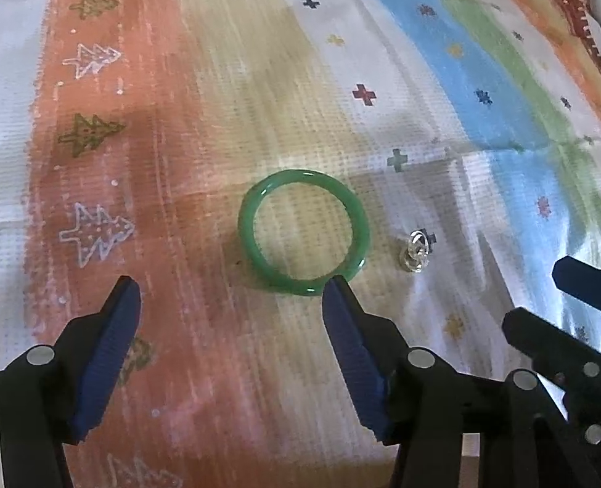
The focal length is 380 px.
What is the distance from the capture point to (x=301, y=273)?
206mm

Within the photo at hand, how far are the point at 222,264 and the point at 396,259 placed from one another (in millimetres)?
102

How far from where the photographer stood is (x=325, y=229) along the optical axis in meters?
0.22

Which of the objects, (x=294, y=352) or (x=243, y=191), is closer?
(x=294, y=352)

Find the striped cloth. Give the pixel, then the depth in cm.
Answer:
[162, 93], 22.0 cm

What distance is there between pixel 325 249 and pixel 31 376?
0.17 metres

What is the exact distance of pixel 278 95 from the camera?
241mm

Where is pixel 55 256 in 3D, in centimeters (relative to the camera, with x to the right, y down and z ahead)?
(-12.7, 1.0, 16.9)

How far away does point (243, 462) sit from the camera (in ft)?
0.54

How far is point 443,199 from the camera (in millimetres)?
247

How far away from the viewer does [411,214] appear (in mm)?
236

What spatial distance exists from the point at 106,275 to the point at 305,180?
0.12m

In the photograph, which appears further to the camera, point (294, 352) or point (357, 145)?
point (357, 145)

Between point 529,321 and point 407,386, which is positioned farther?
point 529,321

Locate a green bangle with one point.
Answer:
[303,232]

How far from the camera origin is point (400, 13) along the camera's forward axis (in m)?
0.33

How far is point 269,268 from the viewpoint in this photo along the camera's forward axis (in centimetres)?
19.9

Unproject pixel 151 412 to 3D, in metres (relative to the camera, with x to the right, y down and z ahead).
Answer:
(-0.066, 0.083, 0.159)
